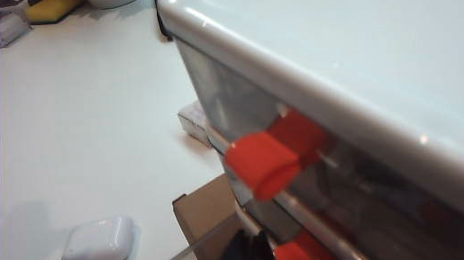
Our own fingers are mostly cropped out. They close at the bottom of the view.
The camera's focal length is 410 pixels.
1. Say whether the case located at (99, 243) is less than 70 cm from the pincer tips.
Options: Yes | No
Yes
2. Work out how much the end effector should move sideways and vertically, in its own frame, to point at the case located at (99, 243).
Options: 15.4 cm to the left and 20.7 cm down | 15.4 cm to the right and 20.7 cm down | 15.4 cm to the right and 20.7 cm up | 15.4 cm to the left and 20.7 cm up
15.4 cm to the left and 20.7 cm down
